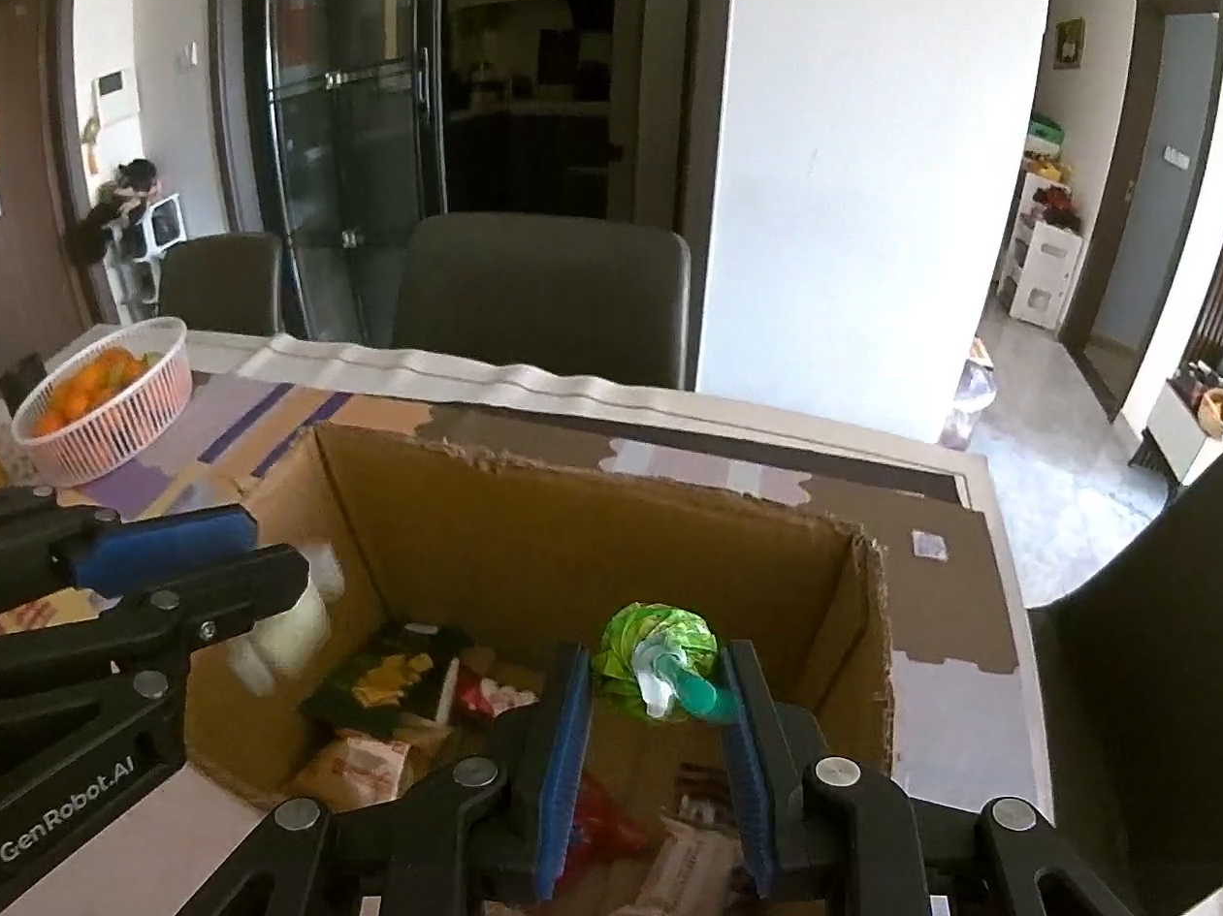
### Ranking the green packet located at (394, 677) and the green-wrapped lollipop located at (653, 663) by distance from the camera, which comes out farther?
The green packet is the more distant one.

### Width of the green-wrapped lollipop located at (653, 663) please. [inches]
I'd estimate 0.9 in.

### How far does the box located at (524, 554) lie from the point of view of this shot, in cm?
Around 24.2 cm.

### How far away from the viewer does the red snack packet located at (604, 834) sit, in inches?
The red snack packet located at (604, 834) sits about 9.0 in away.

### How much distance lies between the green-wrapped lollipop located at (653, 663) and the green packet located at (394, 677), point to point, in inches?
~8.0 in

